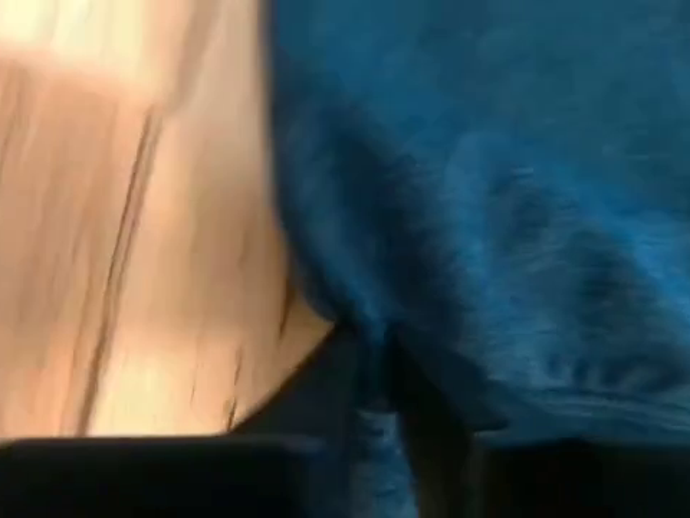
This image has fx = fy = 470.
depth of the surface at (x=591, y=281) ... 132mm
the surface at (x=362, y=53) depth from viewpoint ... 116mm
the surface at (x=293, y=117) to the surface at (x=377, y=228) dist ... 34mm
